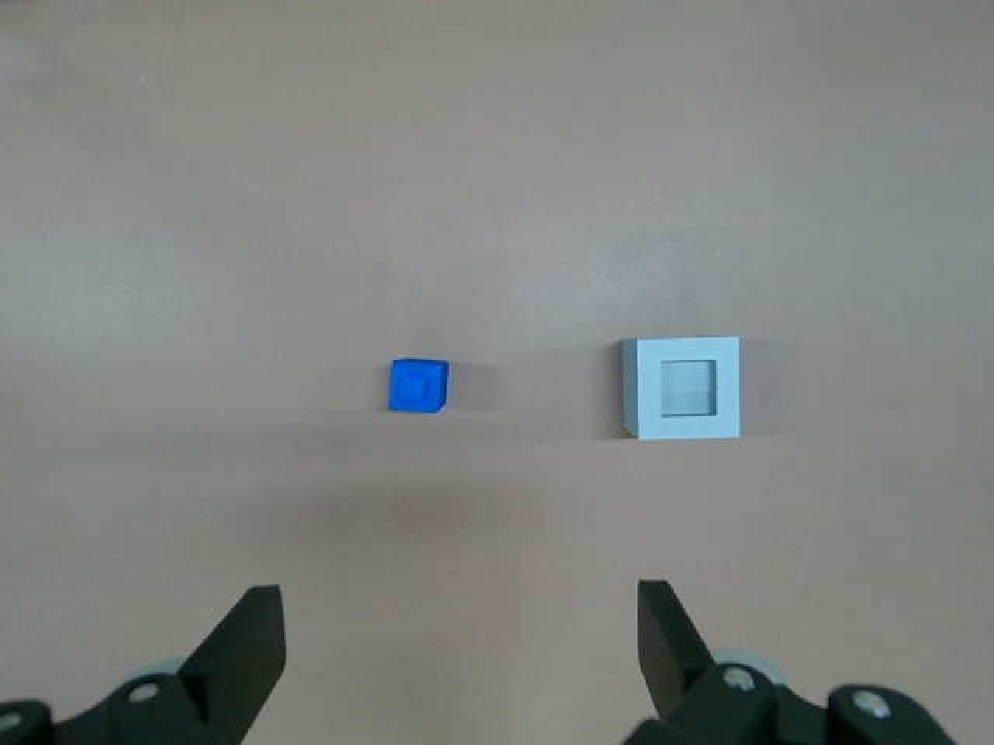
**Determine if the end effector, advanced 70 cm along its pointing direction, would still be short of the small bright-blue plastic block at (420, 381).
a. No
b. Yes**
a.

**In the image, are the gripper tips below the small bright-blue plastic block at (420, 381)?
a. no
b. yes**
b.

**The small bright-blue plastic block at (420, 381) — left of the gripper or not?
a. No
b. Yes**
b.

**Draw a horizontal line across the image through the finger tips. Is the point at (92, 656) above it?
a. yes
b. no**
b.

